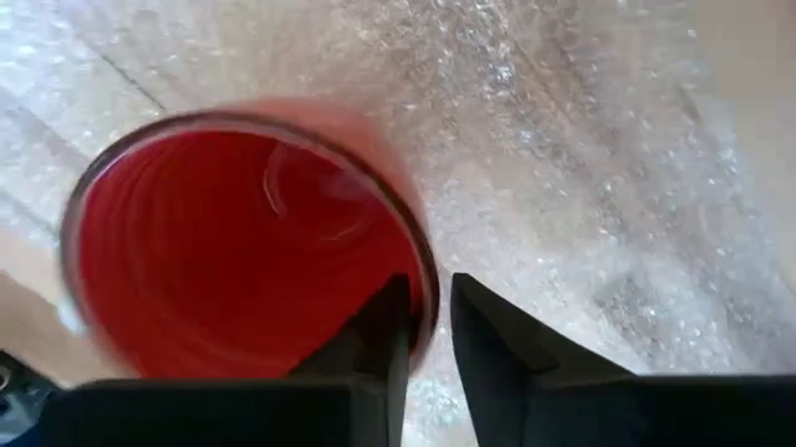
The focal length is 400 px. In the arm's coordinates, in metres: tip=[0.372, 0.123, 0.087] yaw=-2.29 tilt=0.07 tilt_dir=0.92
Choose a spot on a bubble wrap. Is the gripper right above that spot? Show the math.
Bubble wrap: at (545, 107)
Going straight down, the gripper lands at: (433, 197)
Error right in the picture: about 0.048 m
Error up in the picture: about 0.042 m
Picture right, in the arm's axes = (cos(yaw), sin(yaw)) = (cos(-2.29), sin(-2.29)) = (-0.659, -0.752)
Picture up, in the arm's axes = (-sin(yaw), cos(yaw)) = (0.752, -0.659)
Move = error right * picture right + error up * picture up = 0.048 * (-0.659, -0.752) + 0.042 * (0.752, -0.659) = (0.000, -0.064) m
New position = tip + move = (0.372, 0.123) + (0.000, -0.064) = (0.372, 0.059) m
Distance to move = sqrt(0.000^2 + (-0.064)^2) = 0.064 m
Lined up (within 0.02 m)? 0.064 >= 0.02, so no
